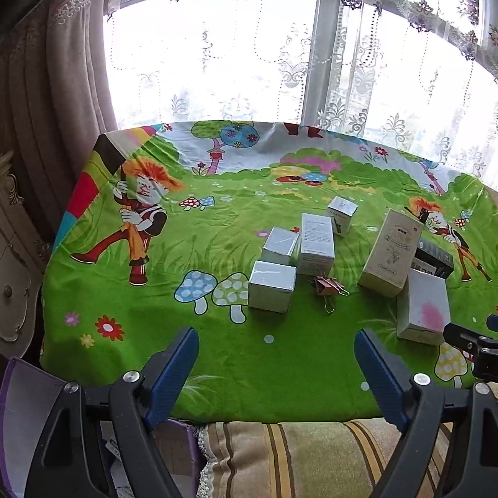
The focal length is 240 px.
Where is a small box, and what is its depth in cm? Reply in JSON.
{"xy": [272, 282], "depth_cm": 23.2}
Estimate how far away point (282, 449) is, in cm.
13.6
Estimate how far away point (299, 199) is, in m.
0.417
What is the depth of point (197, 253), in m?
0.303
